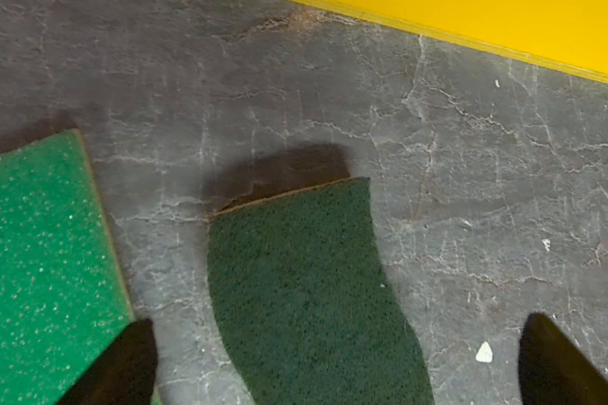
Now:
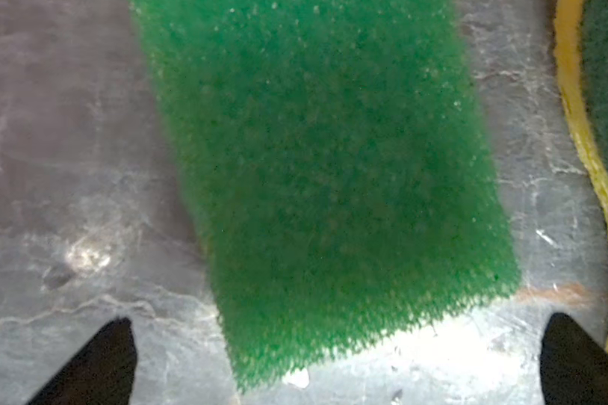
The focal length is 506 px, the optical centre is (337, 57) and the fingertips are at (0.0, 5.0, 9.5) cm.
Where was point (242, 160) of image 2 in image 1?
out of view
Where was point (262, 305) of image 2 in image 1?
out of view
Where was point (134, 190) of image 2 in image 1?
out of view
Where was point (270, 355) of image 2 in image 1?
out of view
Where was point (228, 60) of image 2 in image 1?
out of view
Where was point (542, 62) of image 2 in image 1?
[204, 288]
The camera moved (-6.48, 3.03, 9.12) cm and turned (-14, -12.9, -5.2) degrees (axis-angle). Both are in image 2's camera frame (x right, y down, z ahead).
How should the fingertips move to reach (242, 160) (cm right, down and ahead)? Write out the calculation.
In image 1: out of view, so can't triangulate
Estimated depth: about 10.6 cm
Right of the camera: about -2.0 cm
Down from the camera: about 2.0 cm
From the fingertips = (right, down, depth) - fingertips = (-2.0, 2.0, 10.6) - (0.0, 5.0, 9.5) = (-2.0, -3.0, 1.1) cm
Would closing now pinch that exact spot? no
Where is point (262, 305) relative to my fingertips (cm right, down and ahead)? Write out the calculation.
In image 1: out of view, so can't triangulate
Estimated depth: about 11.0 cm
Right of the camera: about -1.6 cm
Down from the camera: about 5.1 cm
From the fingertips = (right, down, depth) - fingertips = (-1.6, 5.1, 11.0) - (0.0, 5.0, 9.5) = (-1.6, 0.1, 1.5) cm
Would closing now pinch that exact spot? maybe
